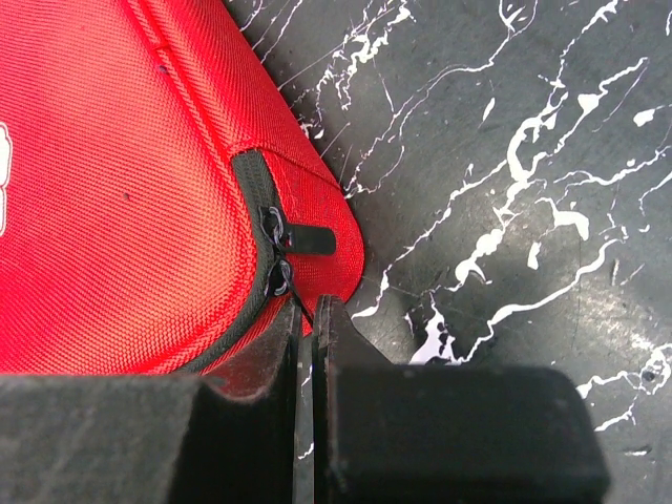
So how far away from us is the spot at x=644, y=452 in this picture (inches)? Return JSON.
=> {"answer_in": 6}
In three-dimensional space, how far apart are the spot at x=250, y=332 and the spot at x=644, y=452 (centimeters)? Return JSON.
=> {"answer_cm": 16}
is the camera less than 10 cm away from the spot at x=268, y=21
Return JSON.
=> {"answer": false}
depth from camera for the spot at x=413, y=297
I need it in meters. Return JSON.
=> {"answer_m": 0.20}
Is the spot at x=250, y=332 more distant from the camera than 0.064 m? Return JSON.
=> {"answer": true}
